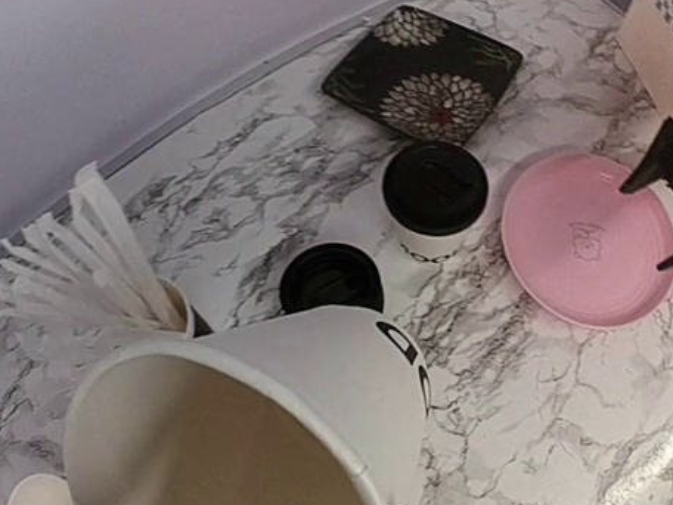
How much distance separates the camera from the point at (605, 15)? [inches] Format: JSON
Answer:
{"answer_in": 24.2}
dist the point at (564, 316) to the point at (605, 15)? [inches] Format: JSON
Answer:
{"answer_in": 19.4}
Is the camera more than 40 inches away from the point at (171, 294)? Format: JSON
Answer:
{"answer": false}
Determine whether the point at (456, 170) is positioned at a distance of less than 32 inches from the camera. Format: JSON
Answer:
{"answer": true}
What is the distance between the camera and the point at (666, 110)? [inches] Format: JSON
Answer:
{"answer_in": 20.5}
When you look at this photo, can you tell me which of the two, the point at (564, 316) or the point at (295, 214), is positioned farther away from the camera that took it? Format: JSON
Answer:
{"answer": "point at (295, 214)"}
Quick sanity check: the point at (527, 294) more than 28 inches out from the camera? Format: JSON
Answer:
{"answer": false}
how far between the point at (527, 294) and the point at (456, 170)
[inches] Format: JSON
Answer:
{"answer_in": 6.4}
